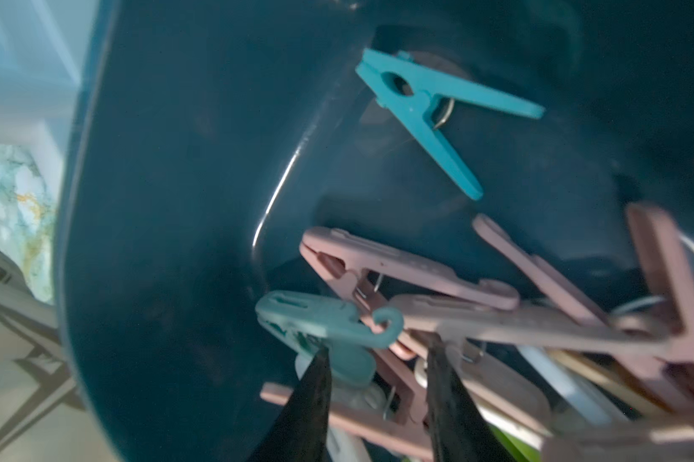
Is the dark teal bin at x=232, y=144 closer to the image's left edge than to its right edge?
yes
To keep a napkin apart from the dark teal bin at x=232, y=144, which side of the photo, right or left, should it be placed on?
right
